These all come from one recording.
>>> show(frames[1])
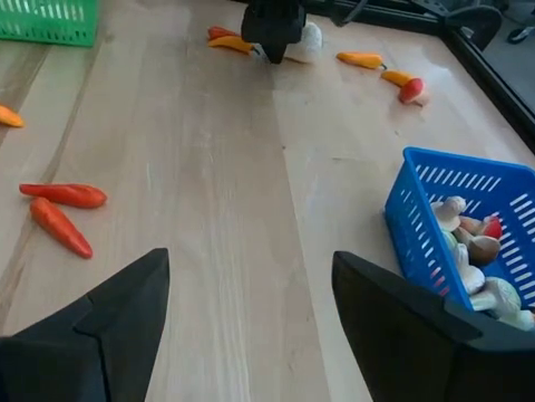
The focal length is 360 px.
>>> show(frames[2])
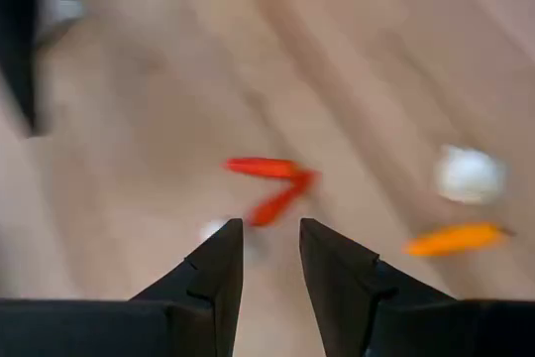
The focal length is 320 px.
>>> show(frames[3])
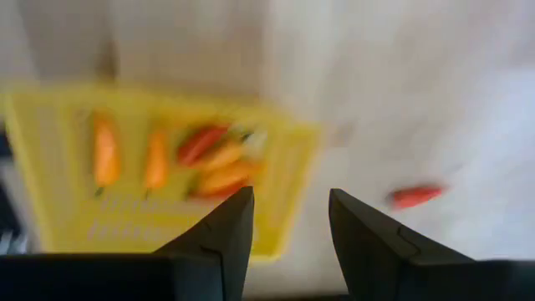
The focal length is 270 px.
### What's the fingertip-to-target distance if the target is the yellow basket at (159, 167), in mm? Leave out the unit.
122

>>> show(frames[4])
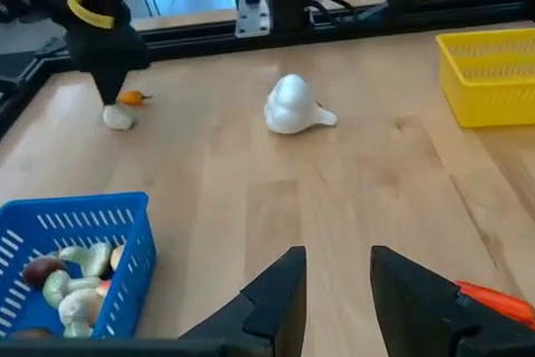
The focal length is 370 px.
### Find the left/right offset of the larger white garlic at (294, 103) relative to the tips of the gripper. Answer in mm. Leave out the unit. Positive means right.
-24

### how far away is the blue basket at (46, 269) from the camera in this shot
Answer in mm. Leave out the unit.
265

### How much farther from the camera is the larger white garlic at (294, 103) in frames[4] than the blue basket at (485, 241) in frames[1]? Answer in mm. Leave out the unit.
90

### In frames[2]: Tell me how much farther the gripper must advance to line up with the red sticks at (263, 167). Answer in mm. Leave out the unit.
119

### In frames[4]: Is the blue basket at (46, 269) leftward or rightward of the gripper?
left

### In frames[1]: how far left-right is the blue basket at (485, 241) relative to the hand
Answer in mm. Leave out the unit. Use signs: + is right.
189

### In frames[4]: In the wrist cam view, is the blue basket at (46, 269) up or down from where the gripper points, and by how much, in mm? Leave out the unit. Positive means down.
80

